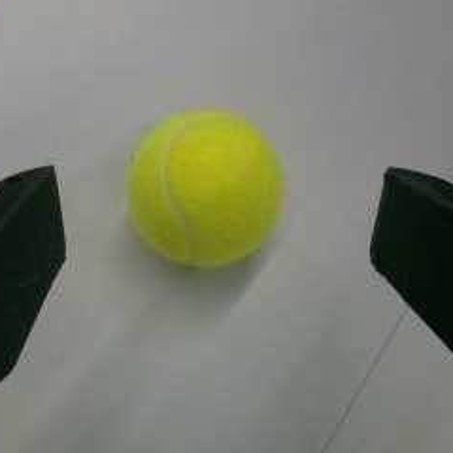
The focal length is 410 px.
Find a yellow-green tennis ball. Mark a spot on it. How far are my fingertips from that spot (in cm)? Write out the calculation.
Where the fingertips would meet: at (210, 208), depth ~ 10.8 cm
Yellow-green tennis ball: at (204, 170), depth ~ 14.7 cm
Forward = object depth - fingertip depth = 14.7 - 10.8 = 3.9 cm
Right of the fingertips ~ 0.0 cm
Down from the fingertips ~ -1.5 cm
Total distance = sqrt(forward**2 + right**2 + down**2) = sqrt(3.9**2 + 0.0**2 + (-1.5)**2) = 4.2 cm
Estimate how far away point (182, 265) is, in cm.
19.4
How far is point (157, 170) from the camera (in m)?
0.152
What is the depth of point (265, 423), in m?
0.168
